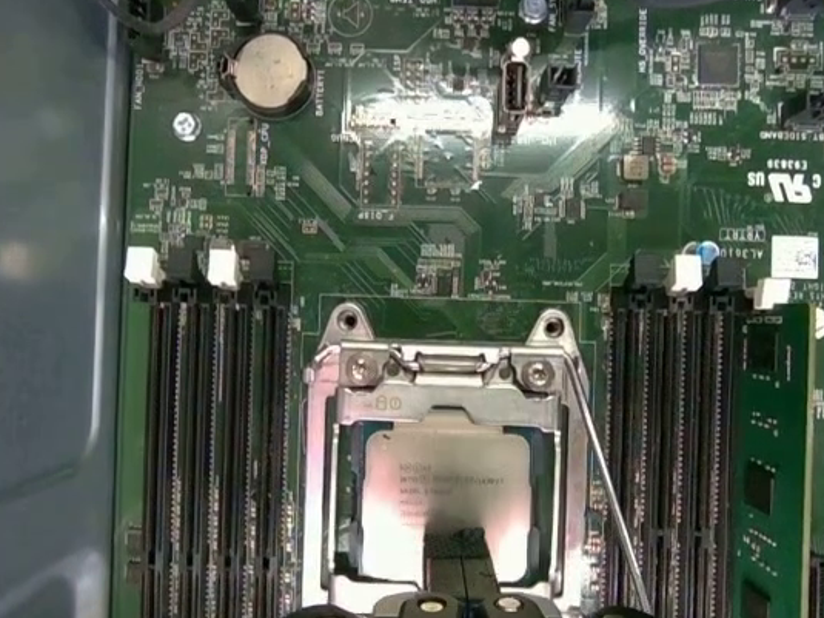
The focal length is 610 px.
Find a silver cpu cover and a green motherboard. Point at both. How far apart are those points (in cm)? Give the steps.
Silver cpu cover: pixel (464, 430), depth ≈ 15.9 cm
Green motherboard: pixel (399, 196), depth ≈ 16.8 cm
Offset across the image ≈ 6.5 cm
Depth offset = 16.8 - 15.9 = 0.9 cm
Straight-line distance = √(offset across the image² + depth offset²) = √(6.5² + 0.9²) = 6.6 cm
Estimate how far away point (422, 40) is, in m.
0.168
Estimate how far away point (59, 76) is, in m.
0.140
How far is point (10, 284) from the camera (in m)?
0.125
